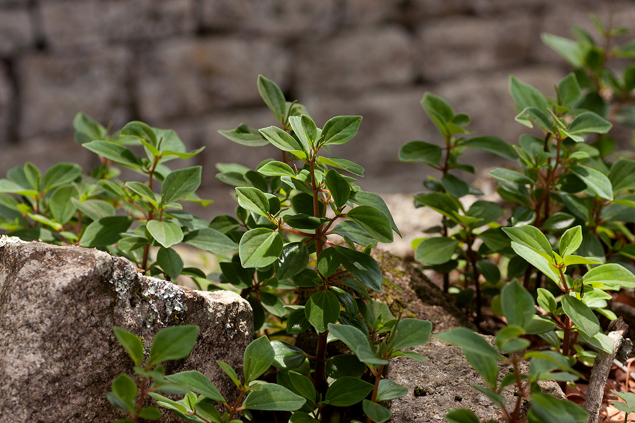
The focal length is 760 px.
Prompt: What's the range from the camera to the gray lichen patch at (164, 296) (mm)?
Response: 556 mm

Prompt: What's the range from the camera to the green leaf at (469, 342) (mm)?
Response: 475 mm

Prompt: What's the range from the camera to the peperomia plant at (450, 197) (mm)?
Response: 682 mm

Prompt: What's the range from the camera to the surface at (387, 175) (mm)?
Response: 1877 mm

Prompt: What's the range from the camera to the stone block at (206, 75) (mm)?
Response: 1745 mm

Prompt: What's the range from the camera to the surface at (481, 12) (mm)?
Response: 1805 mm

